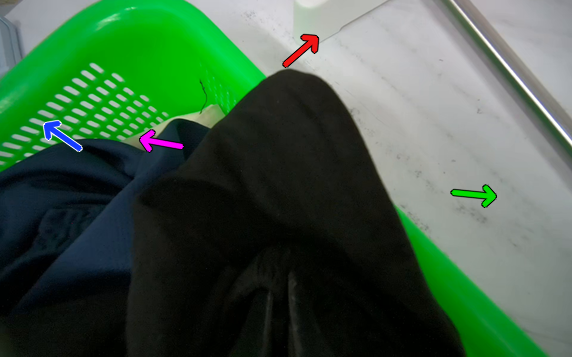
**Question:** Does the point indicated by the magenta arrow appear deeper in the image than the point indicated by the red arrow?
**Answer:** nope

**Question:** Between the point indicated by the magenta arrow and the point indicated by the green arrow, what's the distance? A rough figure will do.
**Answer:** 29 centimetres

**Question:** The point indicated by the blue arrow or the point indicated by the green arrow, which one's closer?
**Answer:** the point indicated by the blue arrow

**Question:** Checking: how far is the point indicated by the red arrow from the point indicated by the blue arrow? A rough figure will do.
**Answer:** 22 centimetres

